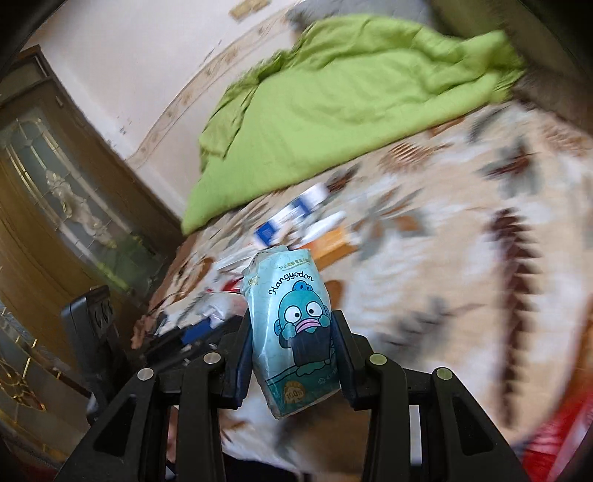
Tell me: the spot at pixel (x=298, y=215) or the spot at pixel (x=461, y=366), which is nearer the camera?
Closer: the spot at pixel (x=461, y=366)
Tell me: the spot at pixel (x=431, y=280) or the spot at pixel (x=446, y=366), which is nearer the camera?
Closer: the spot at pixel (x=446, y=366)
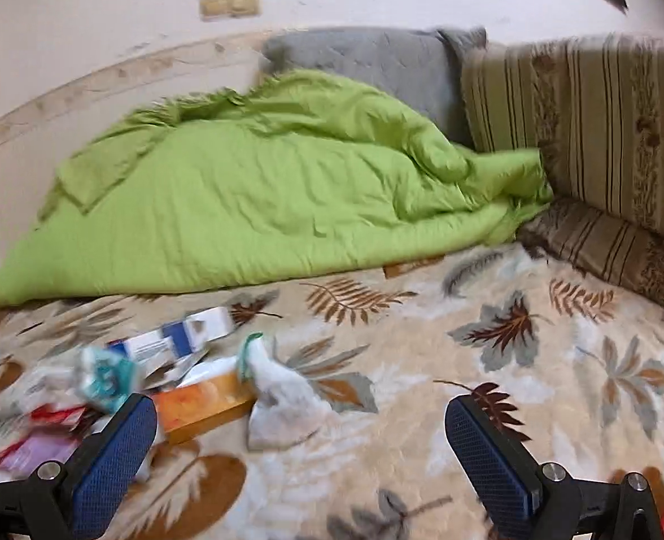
Tell me: the spot at pixel (x=571, y=363) or the spot at pixel (x=121, y=208), which is nearer the camera?
Closer: the spot at pixel (x=571, y=363)
Tell me: the spot at pixel (x=446, y=48) or the spot at pixel (x=408, y=239), which is nearer the camera?
Closer: the spot at pixel (x=408, y=239)
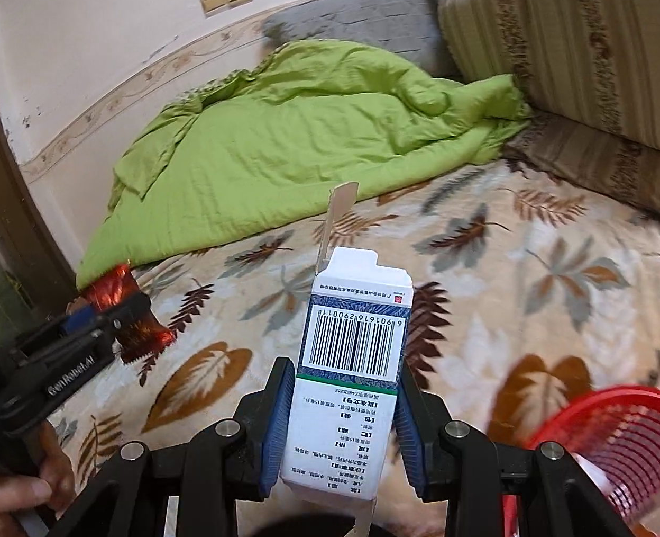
Tell me: the spot at pixel (x=147, y=221) or the spot at pixel (x=288, y=428), which is nearer the camera?
Closer: the spot at pixel (x=288, y=428)
Tell me: the spot at pixel (x=267, y=278) or the spot at pixel (x=510, y=371), which is nearer the camera?
Closer: the spot at pixel (x=510, y=371)
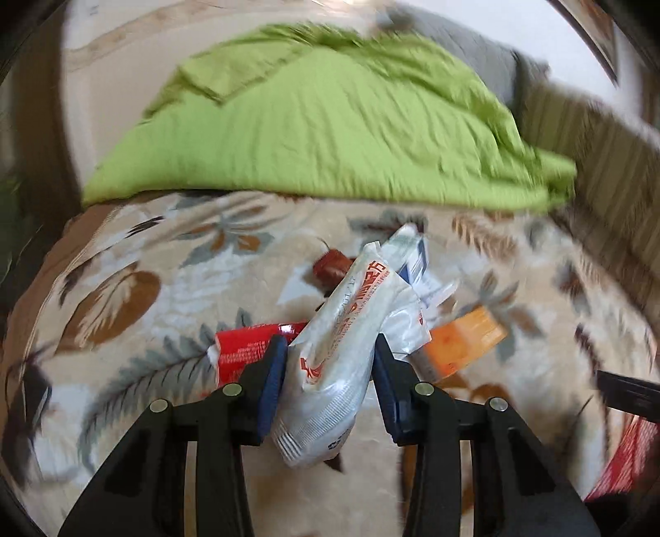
Tell me: the spot at pixel (x=222, y=75) or the spot at pixel (x=247, y=296), which is nearer the camera?
Closer: the spot at pixel (x=247, y=296)
Tell me: the spot at pixel (x=433, y=355) or the spot at pixel (x=239, y=261), which is nearer the camera?
Closer: the spot at pixel (x=433, y=355)
